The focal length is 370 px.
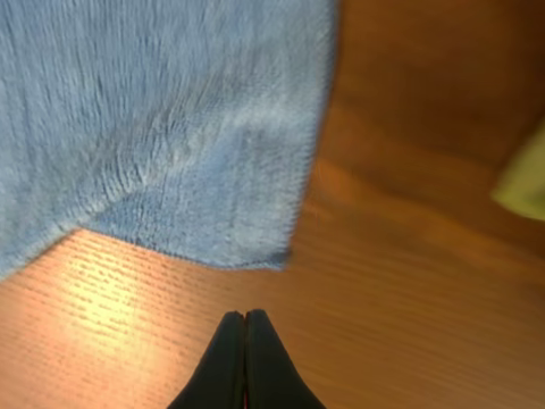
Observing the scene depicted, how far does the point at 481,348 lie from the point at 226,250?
13.5 centimetres

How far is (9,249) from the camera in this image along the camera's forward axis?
17.9cm

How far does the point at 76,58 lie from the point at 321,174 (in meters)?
0.127

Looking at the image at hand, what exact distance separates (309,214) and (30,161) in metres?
0.140

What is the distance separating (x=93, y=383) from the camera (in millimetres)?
193

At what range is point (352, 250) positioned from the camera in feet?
0.595

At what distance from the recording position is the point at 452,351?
0.191 m

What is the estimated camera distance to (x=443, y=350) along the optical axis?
0.190 meters

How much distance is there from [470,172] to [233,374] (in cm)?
15.5

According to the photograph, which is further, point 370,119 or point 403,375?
point 403,375

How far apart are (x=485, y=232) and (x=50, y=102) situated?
21.5cm

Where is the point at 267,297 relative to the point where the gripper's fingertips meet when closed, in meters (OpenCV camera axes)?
(0.006, 0.012, 0.090)

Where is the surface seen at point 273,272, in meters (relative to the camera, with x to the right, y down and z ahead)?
(0.000, 0.033, 0.183)

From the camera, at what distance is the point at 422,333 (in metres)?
0.189

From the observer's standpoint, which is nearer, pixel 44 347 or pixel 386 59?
pixel 386 59

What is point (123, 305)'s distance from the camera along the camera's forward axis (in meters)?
0.185

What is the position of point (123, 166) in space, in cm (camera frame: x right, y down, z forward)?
(-7.3, -1.9, 17.3)

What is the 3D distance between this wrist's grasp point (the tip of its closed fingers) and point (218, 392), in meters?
0.038

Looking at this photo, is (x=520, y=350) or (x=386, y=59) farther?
(x=520, y=350)

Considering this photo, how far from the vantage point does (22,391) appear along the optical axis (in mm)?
194

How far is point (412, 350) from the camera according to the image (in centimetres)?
19.0

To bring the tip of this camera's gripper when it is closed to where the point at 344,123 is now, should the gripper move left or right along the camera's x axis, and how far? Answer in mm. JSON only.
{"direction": "right", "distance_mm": 41}

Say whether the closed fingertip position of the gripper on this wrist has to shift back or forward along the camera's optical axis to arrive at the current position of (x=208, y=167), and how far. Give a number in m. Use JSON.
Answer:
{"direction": "forward", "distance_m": 0.079}

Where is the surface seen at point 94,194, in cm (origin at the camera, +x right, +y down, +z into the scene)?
(-8.8, -0.5, 17.5)

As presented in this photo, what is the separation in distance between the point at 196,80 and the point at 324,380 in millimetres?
162
